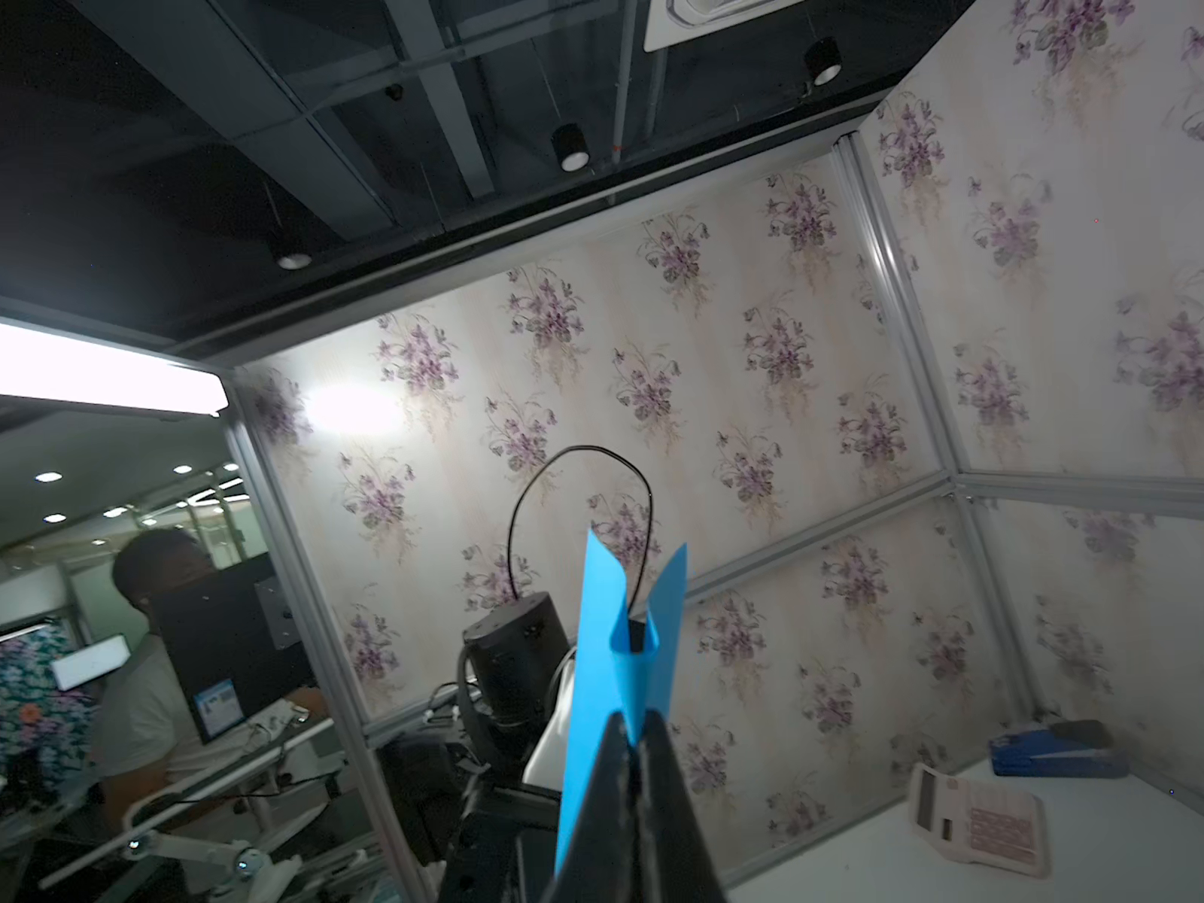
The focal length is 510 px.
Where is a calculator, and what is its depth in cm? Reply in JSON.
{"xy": [979, 819], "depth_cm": 67.7}
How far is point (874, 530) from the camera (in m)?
0.87
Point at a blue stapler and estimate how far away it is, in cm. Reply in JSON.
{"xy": [1065, 750], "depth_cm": 71.0}
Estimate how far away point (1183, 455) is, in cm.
54.5
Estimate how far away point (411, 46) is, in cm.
211.4
